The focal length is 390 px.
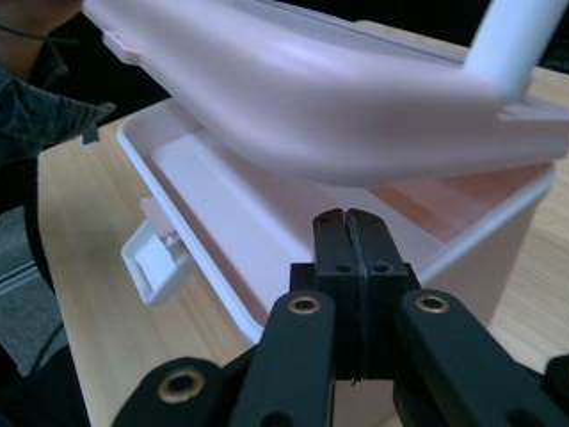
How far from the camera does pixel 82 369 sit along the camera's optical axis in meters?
0.286

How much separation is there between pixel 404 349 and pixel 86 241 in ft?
1.261

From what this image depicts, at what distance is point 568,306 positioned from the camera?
0.808 ft

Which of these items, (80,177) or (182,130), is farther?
(80,177)

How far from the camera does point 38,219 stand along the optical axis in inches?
17.05

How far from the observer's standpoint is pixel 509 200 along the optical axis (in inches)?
5.94

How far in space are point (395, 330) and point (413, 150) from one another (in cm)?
3.7

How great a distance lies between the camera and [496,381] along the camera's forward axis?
0.049 metres

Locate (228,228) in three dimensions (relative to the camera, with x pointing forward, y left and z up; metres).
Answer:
(0.210, 0.029, -0.008)

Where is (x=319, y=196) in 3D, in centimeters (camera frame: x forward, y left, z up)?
(22.1, -2.0, 1.0)

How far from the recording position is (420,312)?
65mm

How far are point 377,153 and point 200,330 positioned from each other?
0.819ft

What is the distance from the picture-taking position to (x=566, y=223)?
0.295 m

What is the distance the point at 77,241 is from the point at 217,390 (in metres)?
0.390

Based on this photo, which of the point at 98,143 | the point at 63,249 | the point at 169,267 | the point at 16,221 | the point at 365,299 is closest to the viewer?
the point at 365,299

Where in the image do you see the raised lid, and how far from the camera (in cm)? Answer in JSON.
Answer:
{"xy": [329, 98], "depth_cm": 7.1}

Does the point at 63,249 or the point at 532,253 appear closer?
the point at 532,253

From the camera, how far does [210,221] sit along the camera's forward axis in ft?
0.707
